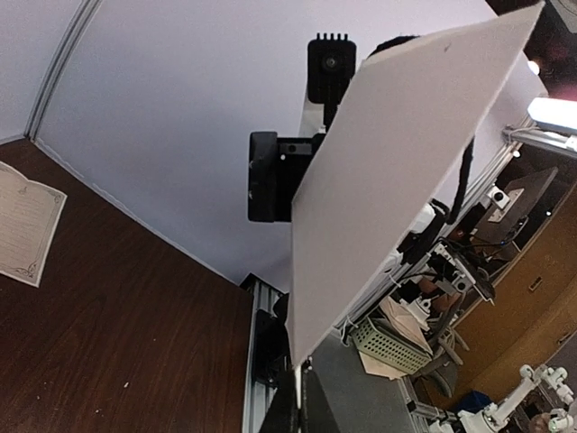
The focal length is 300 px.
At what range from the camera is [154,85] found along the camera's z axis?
0.566 meters

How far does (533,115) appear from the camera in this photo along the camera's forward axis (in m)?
0.495

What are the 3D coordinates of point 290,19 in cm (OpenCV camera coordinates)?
(-1.2, -42.8, 53.3)

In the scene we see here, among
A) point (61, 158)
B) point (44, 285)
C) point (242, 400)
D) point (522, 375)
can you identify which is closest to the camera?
point (44, 285)

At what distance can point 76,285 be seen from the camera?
0.383m

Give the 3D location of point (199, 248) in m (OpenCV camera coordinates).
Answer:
(-0.238, 0.056, 0.722)

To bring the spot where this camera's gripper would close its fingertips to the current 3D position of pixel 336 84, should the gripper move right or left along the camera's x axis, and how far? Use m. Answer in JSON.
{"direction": "right", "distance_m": 0.029}

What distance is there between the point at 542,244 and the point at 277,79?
292.5 cm

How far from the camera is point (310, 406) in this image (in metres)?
0.069

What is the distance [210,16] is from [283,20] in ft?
0.509

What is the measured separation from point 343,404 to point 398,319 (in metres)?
0.336

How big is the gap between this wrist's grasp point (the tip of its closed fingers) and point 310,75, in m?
0.199

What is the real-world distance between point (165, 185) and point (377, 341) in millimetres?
678

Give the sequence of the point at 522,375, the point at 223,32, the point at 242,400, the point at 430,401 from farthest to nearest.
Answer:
the point at 430,401 > the point at 522,375 > the point at 223,32 > the point at 242,400

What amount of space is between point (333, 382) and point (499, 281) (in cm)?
263.0

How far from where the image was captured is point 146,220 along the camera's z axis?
682mm

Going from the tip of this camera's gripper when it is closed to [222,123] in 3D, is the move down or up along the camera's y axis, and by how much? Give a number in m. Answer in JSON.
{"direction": "up", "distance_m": 0.271}

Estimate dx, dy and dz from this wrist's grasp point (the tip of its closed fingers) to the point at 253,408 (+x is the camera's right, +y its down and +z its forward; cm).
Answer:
(-7.1, 24.7, 34.2)

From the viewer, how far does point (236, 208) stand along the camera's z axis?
69.0 centimetres

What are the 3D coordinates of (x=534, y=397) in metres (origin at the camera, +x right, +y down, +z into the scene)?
(3.239, 2.338, 2.801)

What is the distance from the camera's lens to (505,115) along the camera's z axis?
62.3cm

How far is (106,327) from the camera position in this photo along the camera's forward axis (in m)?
0.372

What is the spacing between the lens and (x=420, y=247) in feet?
1.724

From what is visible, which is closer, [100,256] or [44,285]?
[44,285]

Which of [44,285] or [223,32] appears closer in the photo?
[44,285]

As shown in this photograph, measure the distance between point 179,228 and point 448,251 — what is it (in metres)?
0.661
